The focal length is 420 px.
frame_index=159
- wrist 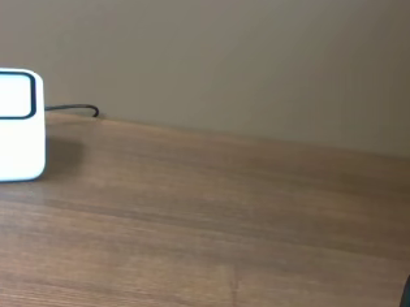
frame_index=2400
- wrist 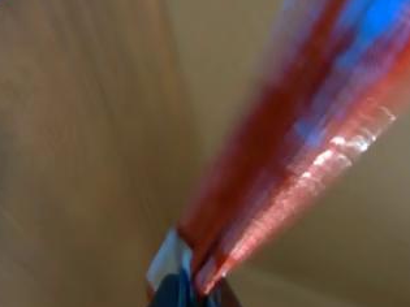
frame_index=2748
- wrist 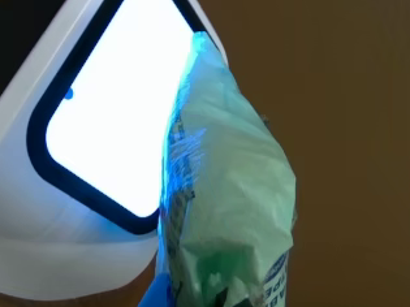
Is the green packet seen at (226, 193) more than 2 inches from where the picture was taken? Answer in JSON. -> {"estimate": true}
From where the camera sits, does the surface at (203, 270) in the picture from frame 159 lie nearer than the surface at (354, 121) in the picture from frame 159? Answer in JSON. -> {"estimate": true}
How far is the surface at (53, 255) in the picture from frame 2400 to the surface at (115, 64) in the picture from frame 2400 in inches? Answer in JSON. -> {"estimate_in": 6.3}
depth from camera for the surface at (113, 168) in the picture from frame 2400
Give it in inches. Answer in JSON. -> {"estimate_in": 14.9}
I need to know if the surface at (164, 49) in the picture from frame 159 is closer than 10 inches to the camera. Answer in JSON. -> {"estimate": false}
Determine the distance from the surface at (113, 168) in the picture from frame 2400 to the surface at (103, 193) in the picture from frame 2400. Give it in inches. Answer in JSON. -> {"estimate_in": 0.9}
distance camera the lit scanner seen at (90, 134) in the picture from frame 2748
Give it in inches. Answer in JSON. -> {"estimate_in": 5.3}
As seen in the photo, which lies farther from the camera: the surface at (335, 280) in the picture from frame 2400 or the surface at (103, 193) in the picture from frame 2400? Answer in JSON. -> {"estimate": "surface at (335, 280) in the picture from frame 2400"}
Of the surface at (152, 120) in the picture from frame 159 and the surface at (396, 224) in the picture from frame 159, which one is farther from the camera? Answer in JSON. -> {"estimate": "surface at (152, 120) in the picture from frame 159"}
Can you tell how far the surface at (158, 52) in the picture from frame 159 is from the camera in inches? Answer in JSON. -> {"estimate_in": 23.3}
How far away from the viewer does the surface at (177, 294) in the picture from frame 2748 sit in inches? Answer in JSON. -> {"estimate_in": 3.3}
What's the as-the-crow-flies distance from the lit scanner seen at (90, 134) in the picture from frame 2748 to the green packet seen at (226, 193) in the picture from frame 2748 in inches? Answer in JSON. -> {"estimate_in": 2.5}
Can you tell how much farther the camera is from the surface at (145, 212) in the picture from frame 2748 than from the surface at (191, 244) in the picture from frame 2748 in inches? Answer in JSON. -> {"estimate_in": 3.0}
